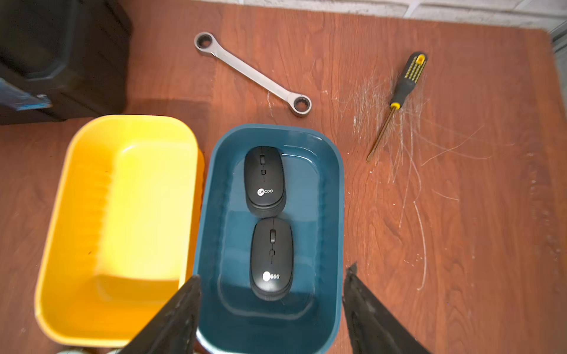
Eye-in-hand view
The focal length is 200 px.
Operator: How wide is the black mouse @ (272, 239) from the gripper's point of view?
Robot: 5.5 cm
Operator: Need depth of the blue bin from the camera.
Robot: 26.2 cm
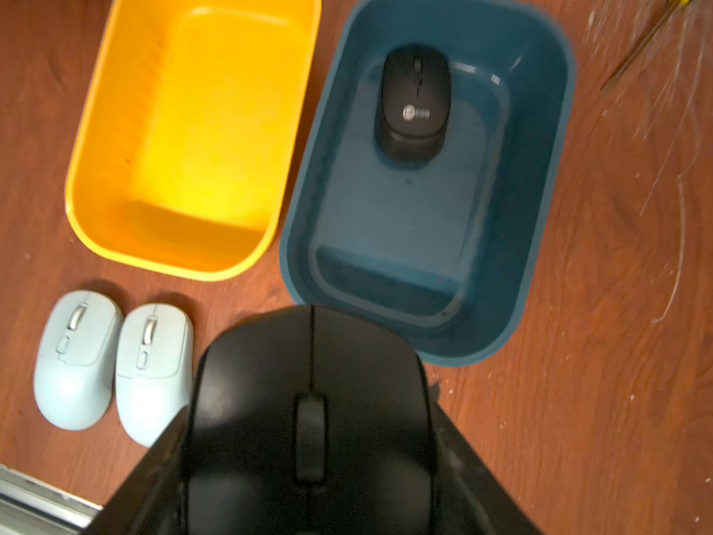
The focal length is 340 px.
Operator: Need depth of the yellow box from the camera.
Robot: 31.3 cm
